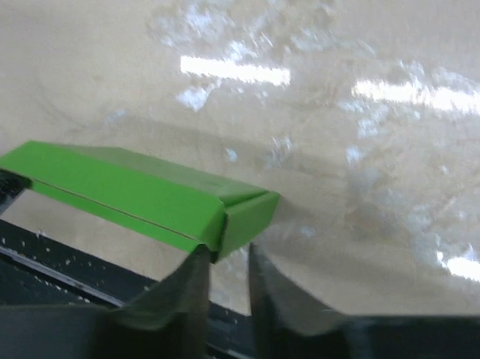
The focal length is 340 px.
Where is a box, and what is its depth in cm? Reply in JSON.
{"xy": [131, 193], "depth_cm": 15.3}
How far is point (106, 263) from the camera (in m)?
0.300
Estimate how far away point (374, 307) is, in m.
0.205
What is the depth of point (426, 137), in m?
0.181
